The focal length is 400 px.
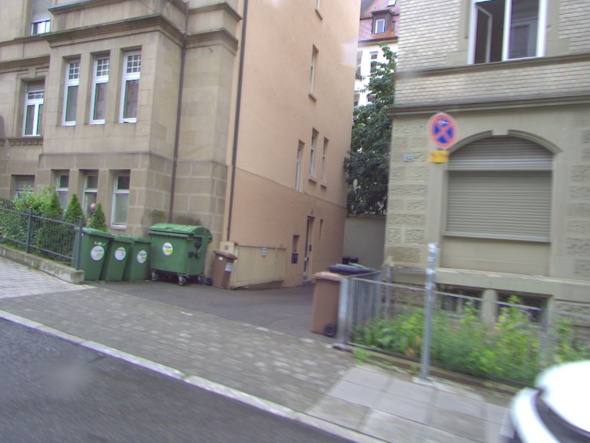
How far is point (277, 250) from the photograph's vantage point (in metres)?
14.1

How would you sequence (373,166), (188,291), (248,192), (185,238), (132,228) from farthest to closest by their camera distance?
(373,166) > (248,192) > (132,228) > (185,238) > (188,291)

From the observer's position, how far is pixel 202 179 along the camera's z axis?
10851mm

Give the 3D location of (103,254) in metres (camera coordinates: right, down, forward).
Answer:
(-4.07, 0.67, 8.59)

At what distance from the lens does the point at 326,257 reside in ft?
63.0

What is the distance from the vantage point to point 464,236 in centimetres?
824

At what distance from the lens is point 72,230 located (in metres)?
8.77

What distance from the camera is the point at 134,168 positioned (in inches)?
413

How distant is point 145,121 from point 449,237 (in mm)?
7911

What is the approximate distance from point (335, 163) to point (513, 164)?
1225 centimetres

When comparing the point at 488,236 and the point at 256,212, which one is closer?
the point at 488,236

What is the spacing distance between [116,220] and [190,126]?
3.17 metres

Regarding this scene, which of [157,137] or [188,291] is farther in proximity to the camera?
[157,137]

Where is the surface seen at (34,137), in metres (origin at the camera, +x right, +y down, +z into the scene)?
(-8.85, -2.74, 13.97)

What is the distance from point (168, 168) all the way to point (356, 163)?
13.9m

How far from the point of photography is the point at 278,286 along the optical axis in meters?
14.6

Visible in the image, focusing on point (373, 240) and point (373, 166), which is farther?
point (373, 240)

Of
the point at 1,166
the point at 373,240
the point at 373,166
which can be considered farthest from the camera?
the point at 373,240

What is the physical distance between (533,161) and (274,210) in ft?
26.9

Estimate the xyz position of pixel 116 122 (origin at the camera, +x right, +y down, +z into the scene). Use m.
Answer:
(-4.81, -2.55, 11.03)

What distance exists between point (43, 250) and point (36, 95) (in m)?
8.25

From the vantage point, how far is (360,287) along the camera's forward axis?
6.43 metres

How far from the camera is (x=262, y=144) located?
13.2 m
